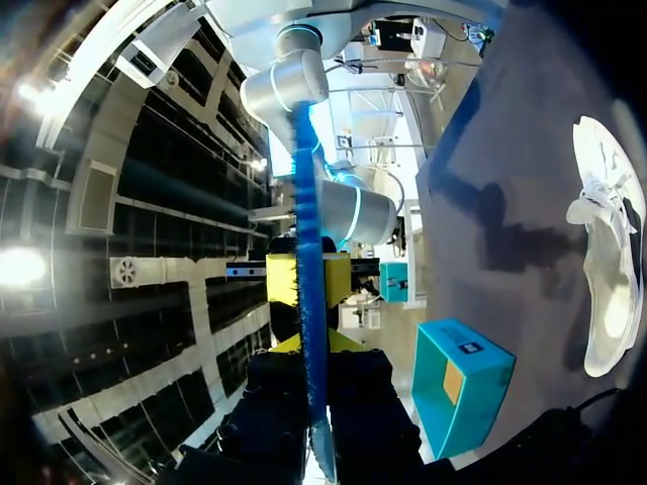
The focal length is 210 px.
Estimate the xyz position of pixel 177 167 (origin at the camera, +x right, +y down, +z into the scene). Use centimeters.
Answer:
(-329.4, -184.1, 382.7)

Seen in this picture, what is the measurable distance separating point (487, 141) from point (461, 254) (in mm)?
355

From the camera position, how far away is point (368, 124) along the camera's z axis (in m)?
3.100

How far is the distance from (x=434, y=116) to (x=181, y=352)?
6.408m

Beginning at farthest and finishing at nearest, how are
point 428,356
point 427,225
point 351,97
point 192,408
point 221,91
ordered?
point 221,91, point 192,408, point 351,97, point 427,225, point 428,356

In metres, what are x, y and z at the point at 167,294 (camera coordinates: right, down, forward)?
(-3.377, 1.027, 3.718)

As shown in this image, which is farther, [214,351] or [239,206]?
[239,206]

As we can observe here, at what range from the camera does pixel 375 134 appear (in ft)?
10.962

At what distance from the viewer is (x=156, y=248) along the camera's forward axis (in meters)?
3.473

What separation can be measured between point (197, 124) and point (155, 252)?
10.796 ft

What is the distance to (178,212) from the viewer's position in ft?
13.204

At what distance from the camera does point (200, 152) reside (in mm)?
4458

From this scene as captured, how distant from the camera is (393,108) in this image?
2.680m

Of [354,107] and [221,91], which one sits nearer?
[354,107]

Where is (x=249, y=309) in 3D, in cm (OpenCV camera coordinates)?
(-240.9, 206.9, 664.2)

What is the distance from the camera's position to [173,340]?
12.078 ft

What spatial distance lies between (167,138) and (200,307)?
164.79 inches

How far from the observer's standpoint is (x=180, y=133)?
12.115ft

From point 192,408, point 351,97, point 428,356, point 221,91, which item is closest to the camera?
point 428,356

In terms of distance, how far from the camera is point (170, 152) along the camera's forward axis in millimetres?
3540

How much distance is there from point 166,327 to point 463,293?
5.144 meters

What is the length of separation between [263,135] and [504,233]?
8460mm

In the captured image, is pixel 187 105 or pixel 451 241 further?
pixel 187 105
